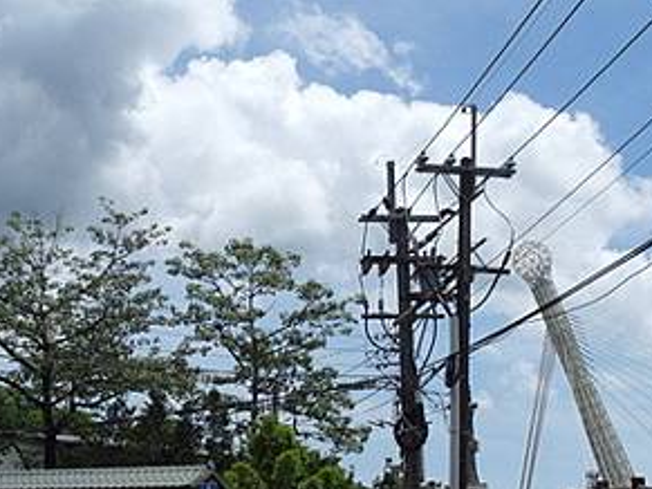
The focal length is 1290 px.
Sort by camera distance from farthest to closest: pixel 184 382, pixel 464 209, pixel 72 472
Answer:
1. pixel 184 382
2. pixel 72 472
3. pixel 464 209

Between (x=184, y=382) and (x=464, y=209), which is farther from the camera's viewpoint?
(x=184, y=382)

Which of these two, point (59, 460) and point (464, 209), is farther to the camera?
point (59, 460)

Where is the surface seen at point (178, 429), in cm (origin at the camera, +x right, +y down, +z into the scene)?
(-568, 709, 4899)

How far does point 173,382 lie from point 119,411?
118 inches

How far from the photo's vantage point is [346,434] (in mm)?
50581

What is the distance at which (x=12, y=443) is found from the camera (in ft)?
173

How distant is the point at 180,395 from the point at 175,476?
12.8 meters

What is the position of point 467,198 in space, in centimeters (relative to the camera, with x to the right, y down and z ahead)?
(283, -91, 2603)

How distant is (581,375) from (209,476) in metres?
15.7

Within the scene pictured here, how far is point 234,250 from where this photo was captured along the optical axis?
52290 millimetres

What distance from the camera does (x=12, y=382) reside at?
4608 centimetres

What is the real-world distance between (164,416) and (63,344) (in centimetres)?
534

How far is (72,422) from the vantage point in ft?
157

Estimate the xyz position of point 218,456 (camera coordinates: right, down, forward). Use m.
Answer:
(-4.18, 8.23, 49.61)

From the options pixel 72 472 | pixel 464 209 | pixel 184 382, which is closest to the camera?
pixel 464 209

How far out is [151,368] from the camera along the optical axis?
46.1 m

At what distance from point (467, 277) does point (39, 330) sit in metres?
24.1

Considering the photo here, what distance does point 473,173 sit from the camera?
2603 centimetres

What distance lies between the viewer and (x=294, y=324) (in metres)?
52.1

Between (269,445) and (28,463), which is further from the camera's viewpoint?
(28,463)

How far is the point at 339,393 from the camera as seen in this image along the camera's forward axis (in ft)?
167

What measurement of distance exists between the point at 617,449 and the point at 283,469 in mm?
13615
